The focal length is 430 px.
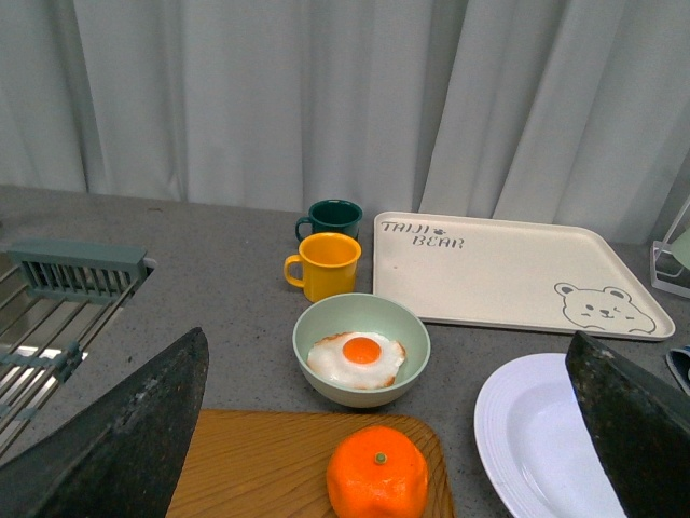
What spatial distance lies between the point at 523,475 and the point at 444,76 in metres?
0.527

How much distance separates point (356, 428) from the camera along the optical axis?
0.386m

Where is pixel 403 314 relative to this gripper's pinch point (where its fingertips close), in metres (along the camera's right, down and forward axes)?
(0.053, 0.034, 0.358)

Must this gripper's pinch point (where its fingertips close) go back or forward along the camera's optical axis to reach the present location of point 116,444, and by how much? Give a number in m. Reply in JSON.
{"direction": "back", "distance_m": 0.036}

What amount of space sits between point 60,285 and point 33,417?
0.304 meters

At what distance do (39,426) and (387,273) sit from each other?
1.400ft

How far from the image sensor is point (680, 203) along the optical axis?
0.681 m

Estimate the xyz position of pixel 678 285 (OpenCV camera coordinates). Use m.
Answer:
(0.483, 0.029, 0.616)

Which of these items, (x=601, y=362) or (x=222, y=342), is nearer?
(x=601, y=362)

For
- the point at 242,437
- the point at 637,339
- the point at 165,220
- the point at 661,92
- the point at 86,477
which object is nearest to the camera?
the point at 86,477

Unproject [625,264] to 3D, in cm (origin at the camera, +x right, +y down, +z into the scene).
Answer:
(44.4, -0.1, 67.2)

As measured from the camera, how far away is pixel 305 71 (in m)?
0.636

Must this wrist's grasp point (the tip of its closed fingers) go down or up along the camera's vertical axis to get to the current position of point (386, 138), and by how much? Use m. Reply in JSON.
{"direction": "up", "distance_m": 0.215}

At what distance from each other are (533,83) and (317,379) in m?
0.532

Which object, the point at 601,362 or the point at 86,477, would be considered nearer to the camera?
the point at 86,477

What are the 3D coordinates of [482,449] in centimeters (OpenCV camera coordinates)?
(11.4, 15.2, 35.3)

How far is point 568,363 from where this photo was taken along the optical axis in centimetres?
10.0

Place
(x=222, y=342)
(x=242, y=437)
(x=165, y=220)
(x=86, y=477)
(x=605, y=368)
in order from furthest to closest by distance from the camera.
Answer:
(x=165, y=220) > (x=222, y=342) > (x=242, y=437) > (x=605, y=368) > (x=86, y=477)

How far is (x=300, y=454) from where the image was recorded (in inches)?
14.23

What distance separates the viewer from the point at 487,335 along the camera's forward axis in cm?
52.2

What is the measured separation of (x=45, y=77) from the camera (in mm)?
673

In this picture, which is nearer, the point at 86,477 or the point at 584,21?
the point at 86,477

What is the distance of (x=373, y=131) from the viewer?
662 mm

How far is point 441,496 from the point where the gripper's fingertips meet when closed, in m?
0.299

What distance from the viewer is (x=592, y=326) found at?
21.26 inches

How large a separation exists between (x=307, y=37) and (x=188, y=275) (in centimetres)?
37.7

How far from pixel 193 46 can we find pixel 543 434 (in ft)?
2.186
